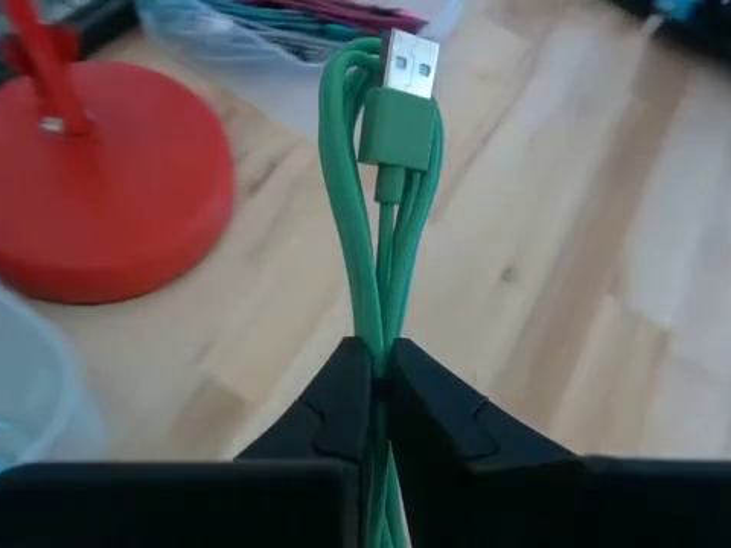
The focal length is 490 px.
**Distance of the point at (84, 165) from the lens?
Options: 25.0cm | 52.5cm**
25.0cm

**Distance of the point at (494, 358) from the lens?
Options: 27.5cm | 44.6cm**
27.5cm

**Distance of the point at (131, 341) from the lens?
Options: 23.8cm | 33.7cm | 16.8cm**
23.8cm

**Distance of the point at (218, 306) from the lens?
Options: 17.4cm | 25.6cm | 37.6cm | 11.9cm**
25.6cm

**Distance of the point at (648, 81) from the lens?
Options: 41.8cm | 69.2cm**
41.8cm

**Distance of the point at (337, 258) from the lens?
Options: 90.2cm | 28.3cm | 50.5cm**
28.3cm

